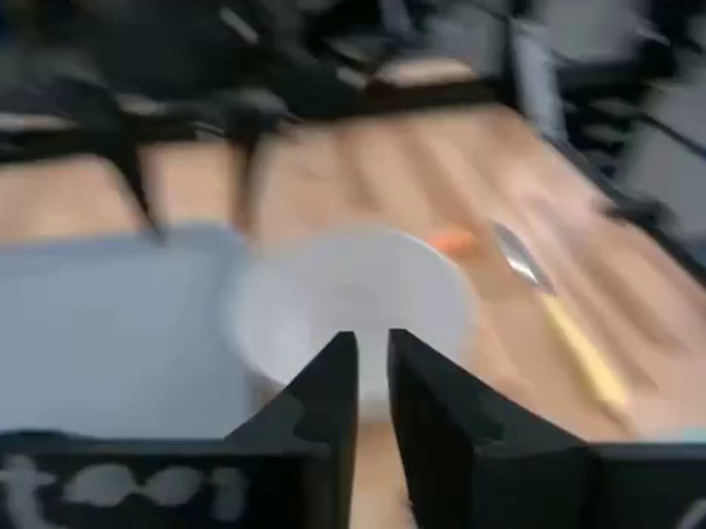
The picture puts the spot at pixel (349, 156) at a depth of 596mm.
The spot at pixel (627, 60) lies at roughly 734mm from the camera.
Comparing how far the spot at pixel (627, 438) and the spot at pixel (665, 331) are from the camera, the nearer is the spot at pixel (627, 438).
The spot at pixel (365, 137) is at a depth of 635mm.
The spot at pixel (478, 256) is at a depth of 444mm.
The spot at pixel (153, 362) lies at roughly 359mm from the camera.
In the real scene, the spot at pixel (349, 156) and the spot at pixel (627, 60) are separated by 474mm, point to point.
